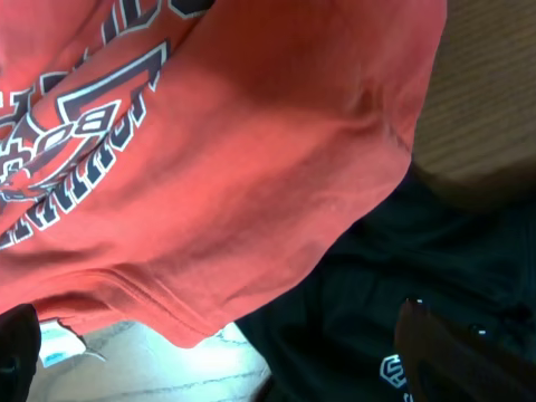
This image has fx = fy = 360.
Is moving the gripper left a move toward the black garment at (481,264)? True or false?
Answer: false
quick one: does the T-shirt at (130,151) move right or left to get to the black garment at (481,264)?
Answer: right
Toward the black garment at (481,264), does the T-shirt at (130,151) need to move up or down in the image?
Answer: down
